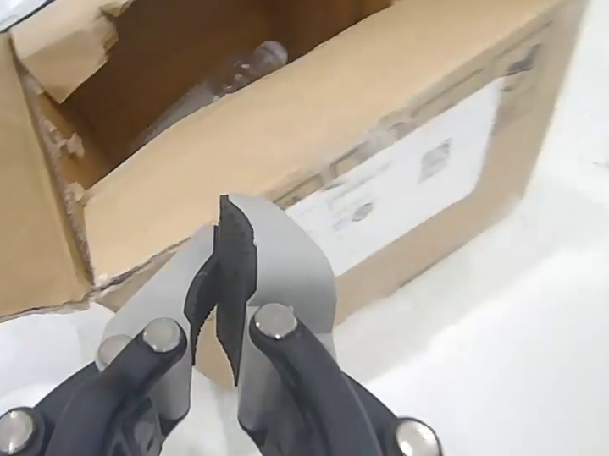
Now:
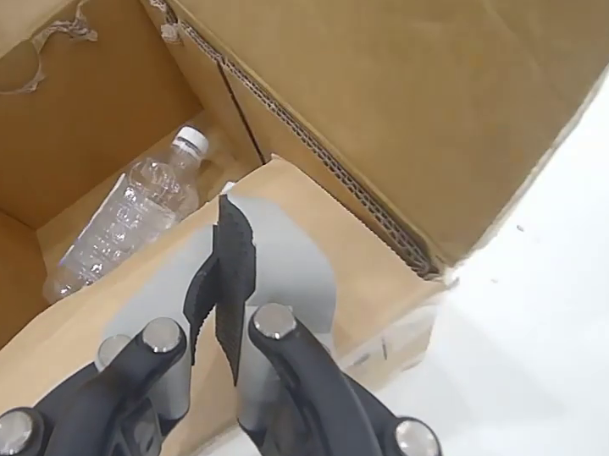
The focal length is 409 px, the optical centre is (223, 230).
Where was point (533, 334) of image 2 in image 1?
out of view
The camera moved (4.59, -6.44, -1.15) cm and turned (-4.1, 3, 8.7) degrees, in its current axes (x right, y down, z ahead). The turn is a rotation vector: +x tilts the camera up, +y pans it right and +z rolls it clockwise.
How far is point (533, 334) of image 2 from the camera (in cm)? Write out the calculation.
In image 1: out of view, so can't triangulate
Depth ≈ 23.2 cm
